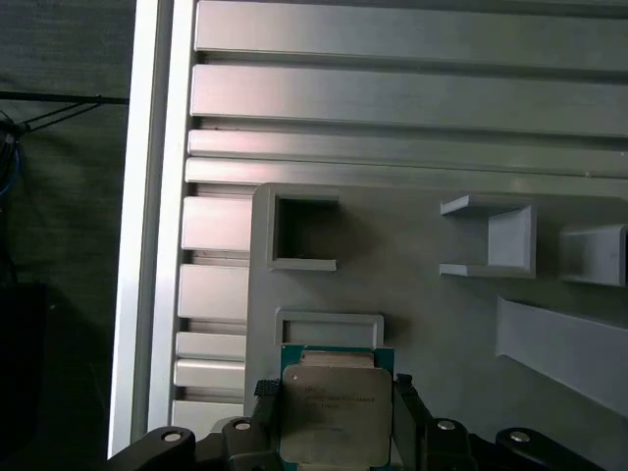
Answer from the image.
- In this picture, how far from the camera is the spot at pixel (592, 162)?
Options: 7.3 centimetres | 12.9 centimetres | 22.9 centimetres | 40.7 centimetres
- 22.9 centimetres
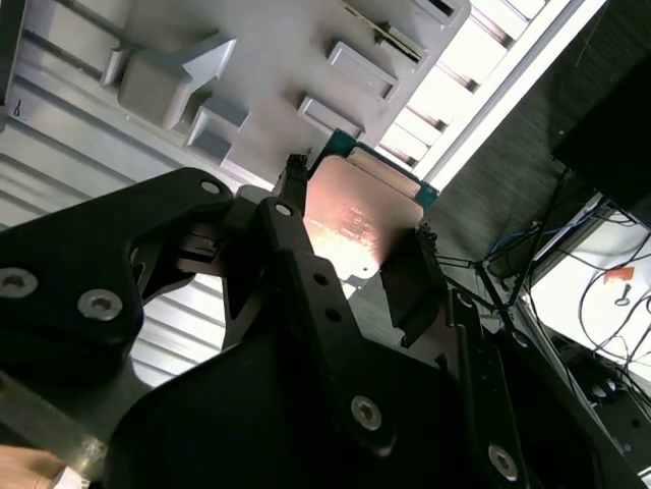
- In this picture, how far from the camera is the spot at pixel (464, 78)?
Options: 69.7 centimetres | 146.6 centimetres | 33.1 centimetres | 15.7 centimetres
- 33.1 centimetres
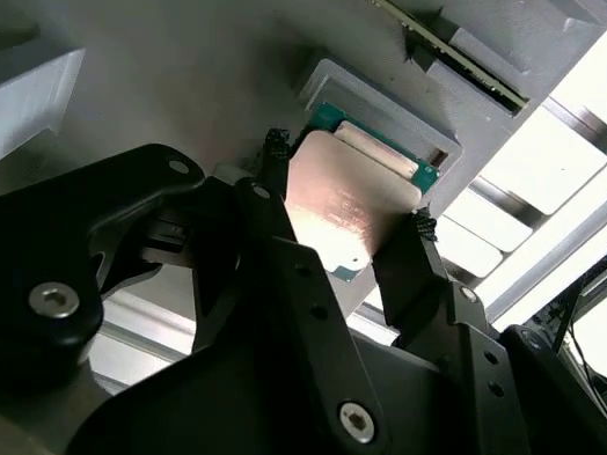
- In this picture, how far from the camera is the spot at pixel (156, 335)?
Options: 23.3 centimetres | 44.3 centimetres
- 23.3 centimetres
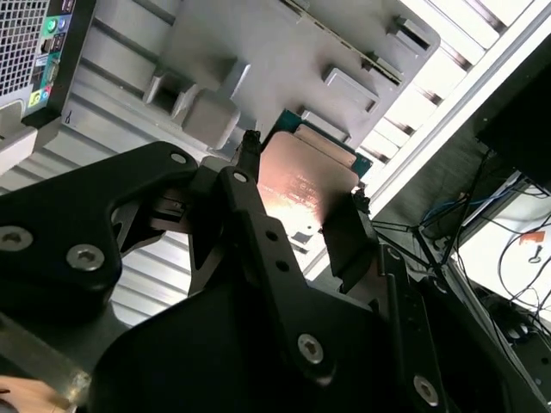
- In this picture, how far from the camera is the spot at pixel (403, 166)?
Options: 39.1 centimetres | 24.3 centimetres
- 39.1 centimetres
